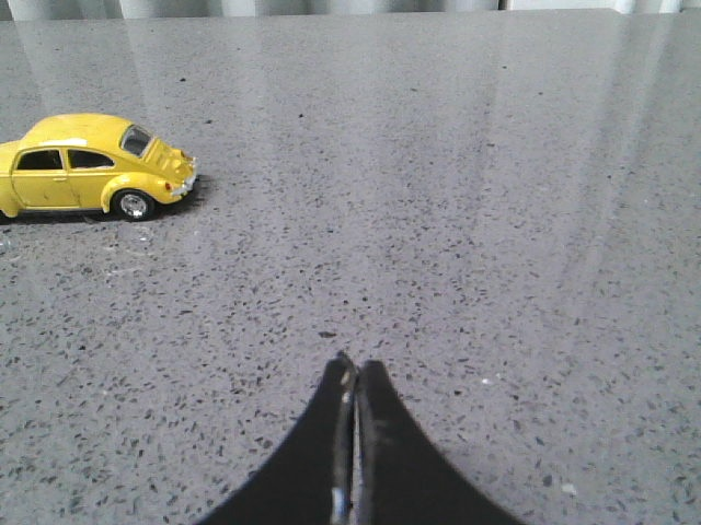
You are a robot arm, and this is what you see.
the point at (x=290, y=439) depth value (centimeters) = 8.2
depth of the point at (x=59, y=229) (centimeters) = 25.2
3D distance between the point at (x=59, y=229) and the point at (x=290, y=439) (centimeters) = 21.6
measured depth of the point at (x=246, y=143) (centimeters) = 32.5
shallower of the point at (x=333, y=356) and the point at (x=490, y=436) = point at (x=490, y=436)
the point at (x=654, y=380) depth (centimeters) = 17.3
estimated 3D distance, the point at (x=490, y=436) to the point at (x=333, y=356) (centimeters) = 5.7
